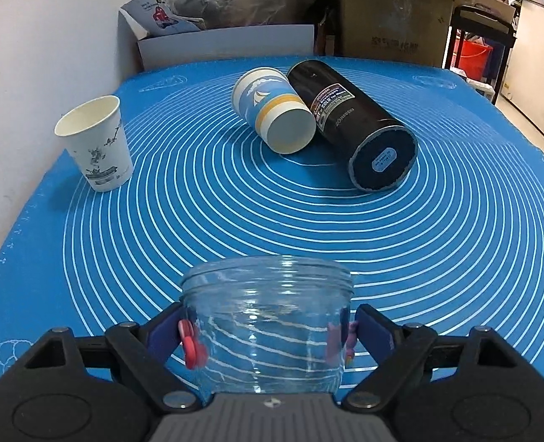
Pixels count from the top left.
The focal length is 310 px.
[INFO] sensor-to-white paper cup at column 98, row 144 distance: 10 inches
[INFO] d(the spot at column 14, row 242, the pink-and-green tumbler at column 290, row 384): not in the image
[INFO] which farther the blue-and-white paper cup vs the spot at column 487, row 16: the spot at column 487, row 16
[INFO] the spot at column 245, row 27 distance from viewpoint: 20 inches
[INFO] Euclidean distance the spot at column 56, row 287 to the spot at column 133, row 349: 7 inches
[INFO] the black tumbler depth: 9 inches
